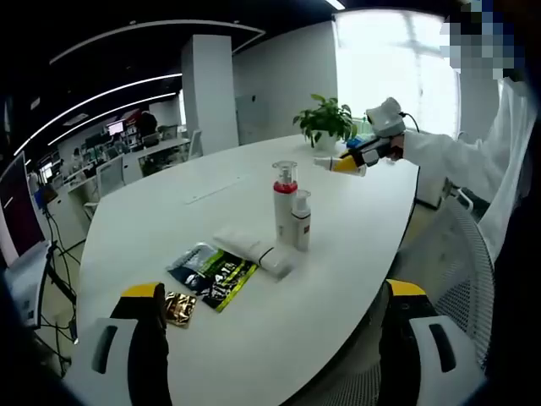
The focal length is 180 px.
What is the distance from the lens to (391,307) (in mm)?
68

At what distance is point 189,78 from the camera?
7.346ft

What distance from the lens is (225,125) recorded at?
2849 millimetres

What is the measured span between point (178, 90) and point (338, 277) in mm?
6390

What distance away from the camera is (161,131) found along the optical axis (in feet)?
10.031

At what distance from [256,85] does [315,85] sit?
4.389ft

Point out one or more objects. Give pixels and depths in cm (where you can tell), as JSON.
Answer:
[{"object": "soft white tube", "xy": [249, 249], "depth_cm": 33.1}, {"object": "shorter white bottle", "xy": [301, 222], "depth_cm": 31.5}, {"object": "small glossy gold sachet", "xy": [179, 308], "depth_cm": 23.7}, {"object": "smooth white oval table", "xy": [355, 279], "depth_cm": 27.9}, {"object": "leafy potted plant", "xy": [325, 120], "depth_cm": 91.0}, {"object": "white sleeve", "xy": [456, 156]}]

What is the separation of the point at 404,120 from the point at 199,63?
3158mm

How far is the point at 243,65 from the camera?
3.011 m

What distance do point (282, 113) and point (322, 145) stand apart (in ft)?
7.443

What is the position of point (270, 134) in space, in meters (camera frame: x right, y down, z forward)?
(-0.068, -1.341, 3.278)

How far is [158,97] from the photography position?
4.016 meters

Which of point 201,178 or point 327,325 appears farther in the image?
point 201,178

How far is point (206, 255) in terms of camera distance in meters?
0.349

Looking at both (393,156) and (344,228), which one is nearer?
(393,156)

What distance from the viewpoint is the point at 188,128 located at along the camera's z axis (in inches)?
111.75

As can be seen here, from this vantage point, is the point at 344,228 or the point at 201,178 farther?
the point at 201,178

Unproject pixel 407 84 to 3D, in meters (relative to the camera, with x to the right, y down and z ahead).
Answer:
(1.670, -1.508, 1.405)
